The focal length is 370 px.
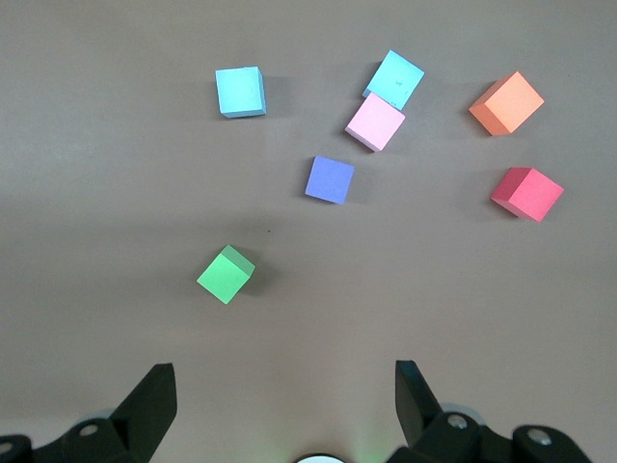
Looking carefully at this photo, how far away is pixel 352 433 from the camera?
69.9 centimetres

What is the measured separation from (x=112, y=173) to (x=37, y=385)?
0.42m

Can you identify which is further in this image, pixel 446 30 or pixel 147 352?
pixel 147 352

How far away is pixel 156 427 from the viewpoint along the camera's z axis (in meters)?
0.13

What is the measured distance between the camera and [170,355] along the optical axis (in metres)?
0.67

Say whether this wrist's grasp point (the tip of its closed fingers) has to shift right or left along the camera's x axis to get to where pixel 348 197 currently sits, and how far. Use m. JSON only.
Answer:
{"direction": "right", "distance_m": 0.073}

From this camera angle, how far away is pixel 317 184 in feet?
1.83

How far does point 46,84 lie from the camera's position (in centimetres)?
58.8

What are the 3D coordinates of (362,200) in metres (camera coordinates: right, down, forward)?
(0.085, -0.054, 0.620)

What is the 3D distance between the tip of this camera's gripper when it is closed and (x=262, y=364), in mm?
546

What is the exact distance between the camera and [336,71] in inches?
23.03

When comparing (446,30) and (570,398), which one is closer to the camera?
(446,30)

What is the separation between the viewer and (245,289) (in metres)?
0.65

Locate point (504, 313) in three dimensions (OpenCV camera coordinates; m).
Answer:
(0.341, 0.143, 0.653)

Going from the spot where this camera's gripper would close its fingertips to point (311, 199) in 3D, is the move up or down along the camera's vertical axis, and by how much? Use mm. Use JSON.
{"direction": "up", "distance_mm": 116}

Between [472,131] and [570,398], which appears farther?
[570,398]

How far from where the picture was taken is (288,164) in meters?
0.61

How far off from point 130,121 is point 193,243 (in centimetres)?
22.1

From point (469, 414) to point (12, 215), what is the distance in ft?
2.88

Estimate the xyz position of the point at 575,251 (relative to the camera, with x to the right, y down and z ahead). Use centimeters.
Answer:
(45.1, 3.1, 63.0)

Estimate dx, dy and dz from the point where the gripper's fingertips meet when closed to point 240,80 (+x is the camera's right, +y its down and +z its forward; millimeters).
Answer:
(-90, -277, 367)

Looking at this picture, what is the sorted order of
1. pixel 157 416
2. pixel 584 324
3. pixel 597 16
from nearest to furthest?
1. pixel 157 416
2. pixel 597 16
3. pixel 584 324

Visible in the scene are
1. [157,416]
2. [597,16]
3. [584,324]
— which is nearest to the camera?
[157,416]

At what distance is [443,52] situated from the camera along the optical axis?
577 millimetres

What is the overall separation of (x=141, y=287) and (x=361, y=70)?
0.52 metres

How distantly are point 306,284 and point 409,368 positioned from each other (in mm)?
510

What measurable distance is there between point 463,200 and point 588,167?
0.21 m
